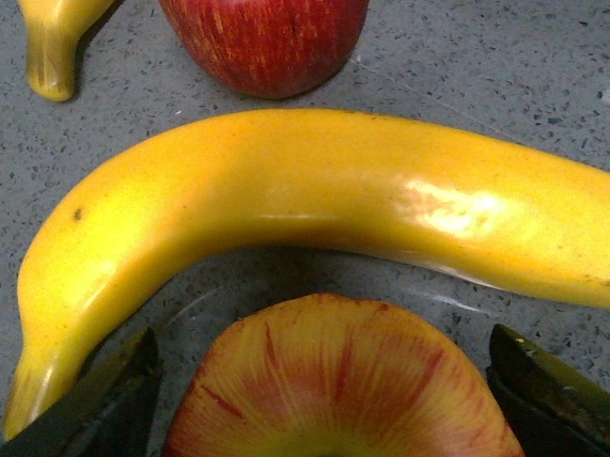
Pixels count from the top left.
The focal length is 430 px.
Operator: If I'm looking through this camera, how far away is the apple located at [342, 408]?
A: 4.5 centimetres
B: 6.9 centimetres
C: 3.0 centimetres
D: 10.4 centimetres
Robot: B
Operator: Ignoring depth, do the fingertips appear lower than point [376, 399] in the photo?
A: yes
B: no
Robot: B
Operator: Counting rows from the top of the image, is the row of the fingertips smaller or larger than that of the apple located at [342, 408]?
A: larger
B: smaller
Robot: B
